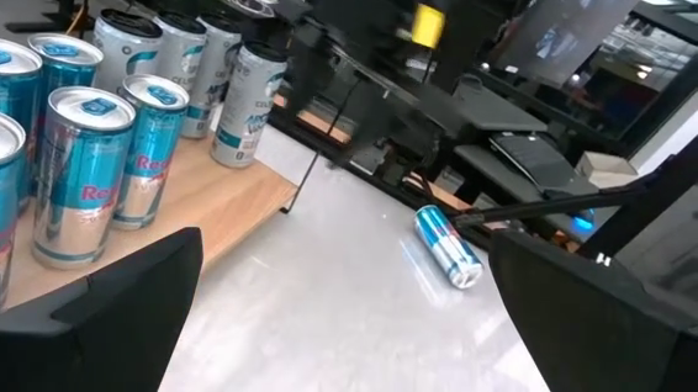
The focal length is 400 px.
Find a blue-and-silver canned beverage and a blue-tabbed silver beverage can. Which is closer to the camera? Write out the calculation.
Blue-and-silver canned beverage: pixel (90, 115), depth: about 25.4 cm
Blue-tabbed silver beverage can: pixel (157, 96), depth: about 31.0 cm
Comparison: 25.4 < 31.0
Closer: blue-and-silver canned beverage
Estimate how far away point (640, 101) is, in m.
3.19
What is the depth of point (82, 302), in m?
0.06
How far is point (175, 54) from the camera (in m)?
0.41
